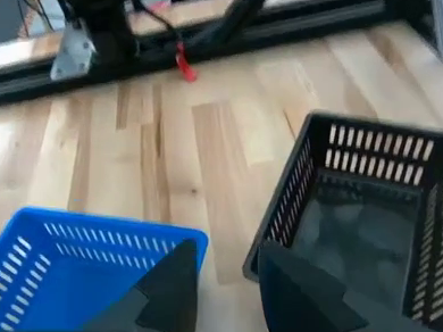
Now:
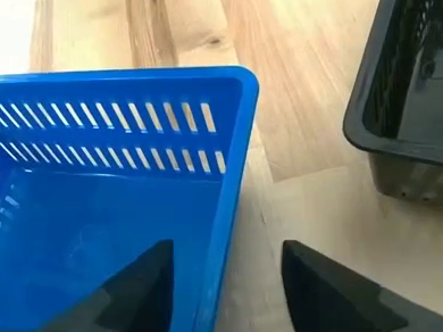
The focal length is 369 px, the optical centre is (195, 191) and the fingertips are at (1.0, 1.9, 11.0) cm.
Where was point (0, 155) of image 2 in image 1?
[54, 251]
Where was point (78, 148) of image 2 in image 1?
[99, 252]
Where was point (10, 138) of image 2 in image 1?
[64, 242]
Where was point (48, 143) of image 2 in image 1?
[82, 247]
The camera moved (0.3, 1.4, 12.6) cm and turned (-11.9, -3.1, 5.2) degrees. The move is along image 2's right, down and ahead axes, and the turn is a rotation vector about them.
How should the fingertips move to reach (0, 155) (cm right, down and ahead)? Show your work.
In image 1: (54, 251)
Lens distortion: small
Without the rotation = (54, 251) rotated by (11.9, 3.1, -5.2) degrees = (81, 185)
Parallax in x = 81 − 0 = 81 px
Pixels from centre = 81 − 195 = -114 px
Depth = (focal length × move right − pixels from centre × move ahead) / parallax = (369 × 0.3 − (-114) × 12.6) / 81 = (110.7 − (-1436.4)) / 81 = 1547.1 / 81 = 19.1 cm
Right of the camera = (x − centre x) × depth / focal length = (0 − 195) × 19.1 / 369 = -10.1 cm
Down from the camera = (y − centre y) × depth / focal length = (155 − 191) × 19.1 / 369 = -1.9 cm
From the fingertips = (right, down, depth) − fingertips = (-10.1, -1.9, 19.1) − (1.0, 1.9, 11.0) = (-11.1, -3.8, 8.1) cm
Between the fingers? no
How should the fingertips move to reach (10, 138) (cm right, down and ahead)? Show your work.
In image 1: (64, 242)
Lens distortion: small
Without the rotation = (64, 242) rotated by (11.9, 3.1, -5.2) degrees = (89, 175)
Parallax in x = 89 − 10 = 79 px
Pixels from centre = 89 − 195 = -106 px
Depth = (focal length × move right − pixels from centre × move ahead) / parallax = (369 × 0.3 − (-106) × 12.6) / 79 = (110.7 − (-1335.6)) / 79 = 1446.3 / 79 = 18.3 cm
Right of the camera = (x − centre x) × depth / focal length = (10 − 195) × 18.3 / 369 = -9.2 cm
Down from the camera = (y − centre y) × depth / focal length = (138 − 191) × 18.3 / 369 = -2.6 cm
From the fingertips = (right, down, depth) − fingertips = (-9.2, -2.6, 18.3) − (1.0, 1.9, 11.0) = (-10.2, -4.5, 7.3) cm
Between the fingers? no
